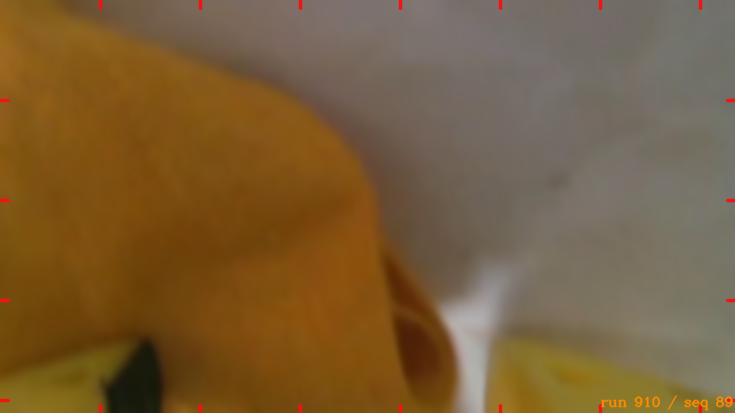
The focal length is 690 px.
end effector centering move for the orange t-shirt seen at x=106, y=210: 28 millimeters left, then 23 millimeters up
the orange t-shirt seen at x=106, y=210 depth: 89 millimeters
